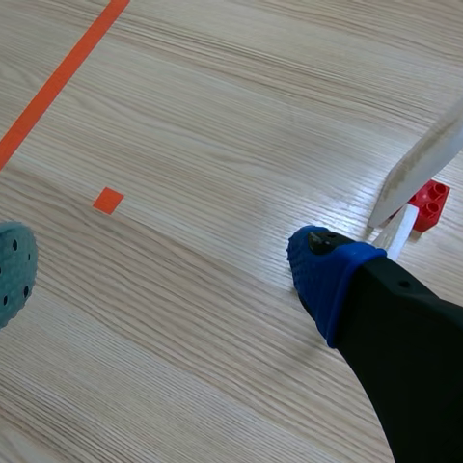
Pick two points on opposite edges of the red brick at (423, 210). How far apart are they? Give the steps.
Physical span ≈ 3.9 cm
Endpoints: (416, 231), (435, 181)
Span in pixels = sqrt((435 - 416)^2 + (231 - 181)^2) = 53 px
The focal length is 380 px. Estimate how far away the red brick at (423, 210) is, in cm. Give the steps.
Depth = focal length * physical span / span in pixels = 380 * 3.9 / 53 = 28.0 cm
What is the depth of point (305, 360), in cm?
26.1
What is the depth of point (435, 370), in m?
0.070
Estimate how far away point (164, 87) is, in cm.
35.5
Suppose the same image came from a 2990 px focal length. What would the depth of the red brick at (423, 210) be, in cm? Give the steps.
Depth = focal length * physical span / span in pixels = 2990 * 3.9 / 53 = 220.0 cm
